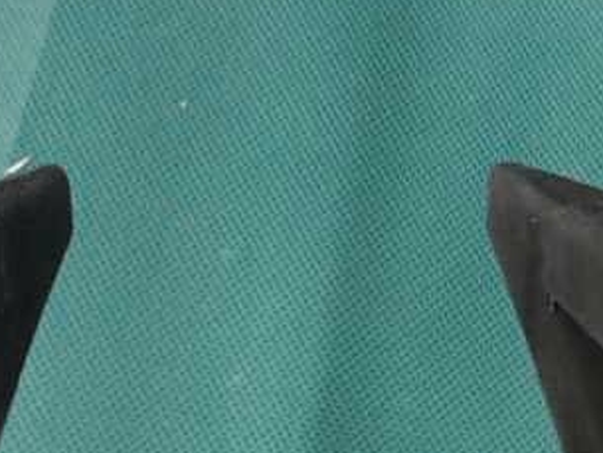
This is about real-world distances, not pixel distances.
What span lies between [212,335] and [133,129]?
0.137ft

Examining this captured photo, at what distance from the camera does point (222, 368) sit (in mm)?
237

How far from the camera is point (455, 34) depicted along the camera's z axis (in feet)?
0.844

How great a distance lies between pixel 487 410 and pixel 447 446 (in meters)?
0.010

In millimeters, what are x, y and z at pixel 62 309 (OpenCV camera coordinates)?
(-44, 15, 235)

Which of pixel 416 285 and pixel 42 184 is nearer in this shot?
pixel 42 184

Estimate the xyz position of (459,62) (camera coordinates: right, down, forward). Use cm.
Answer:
(3.2, -3.3, 25.6)

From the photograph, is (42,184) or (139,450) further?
(139,450)

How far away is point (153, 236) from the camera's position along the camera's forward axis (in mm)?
240

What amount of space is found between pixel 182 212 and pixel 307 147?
2.7 cm

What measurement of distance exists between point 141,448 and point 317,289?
0.043 meters

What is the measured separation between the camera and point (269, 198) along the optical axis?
0.803 feet

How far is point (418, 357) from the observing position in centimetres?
24.3

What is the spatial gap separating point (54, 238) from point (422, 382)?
0.354 feet

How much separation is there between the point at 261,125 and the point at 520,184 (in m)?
0.110

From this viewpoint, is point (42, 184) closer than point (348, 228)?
Yes

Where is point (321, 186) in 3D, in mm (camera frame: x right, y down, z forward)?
(4, -8, 247)

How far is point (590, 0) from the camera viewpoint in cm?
26.3

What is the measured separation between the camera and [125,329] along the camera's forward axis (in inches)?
9.29

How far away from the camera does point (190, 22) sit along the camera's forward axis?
249 mm

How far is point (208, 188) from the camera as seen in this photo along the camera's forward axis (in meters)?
0.243
